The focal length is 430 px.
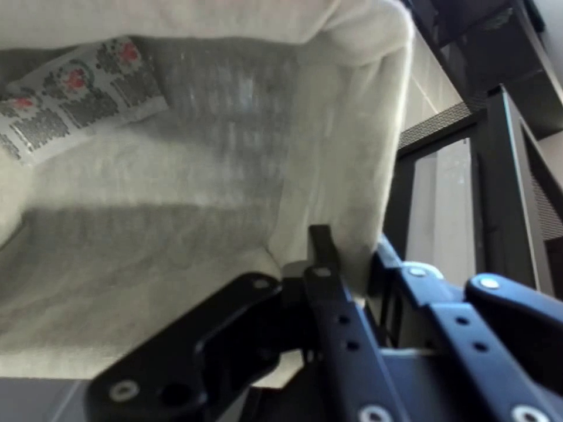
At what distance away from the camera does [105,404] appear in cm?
7.6

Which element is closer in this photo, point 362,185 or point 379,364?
point 379,364

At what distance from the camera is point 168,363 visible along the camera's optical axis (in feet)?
0.288

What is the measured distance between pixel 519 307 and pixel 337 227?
5.9cm

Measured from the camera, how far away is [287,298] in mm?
122

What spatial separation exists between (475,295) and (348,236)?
0.043 m

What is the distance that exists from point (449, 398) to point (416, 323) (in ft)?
0.085

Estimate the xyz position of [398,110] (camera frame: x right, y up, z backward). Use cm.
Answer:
(3.4, 3.0, -12.9)

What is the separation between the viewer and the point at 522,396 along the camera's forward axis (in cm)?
7.4

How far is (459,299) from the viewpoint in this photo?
0.392 ft

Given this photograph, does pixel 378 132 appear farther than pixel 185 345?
Yes

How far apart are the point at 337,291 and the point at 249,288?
2.3 centimetres

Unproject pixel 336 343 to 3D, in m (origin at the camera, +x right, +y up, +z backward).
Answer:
(0.011, -0.027, -0.089)

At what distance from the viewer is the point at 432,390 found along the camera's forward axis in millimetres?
86

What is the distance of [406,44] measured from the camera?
0.118 m

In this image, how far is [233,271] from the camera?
21.7 cm

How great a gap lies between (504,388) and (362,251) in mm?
76

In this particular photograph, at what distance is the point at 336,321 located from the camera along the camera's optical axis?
0.318 ft

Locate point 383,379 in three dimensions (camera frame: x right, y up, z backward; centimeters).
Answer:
(1.8, -3.0, -7.7)

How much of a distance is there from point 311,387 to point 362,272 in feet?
0.235

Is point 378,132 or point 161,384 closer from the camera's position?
point 161,384
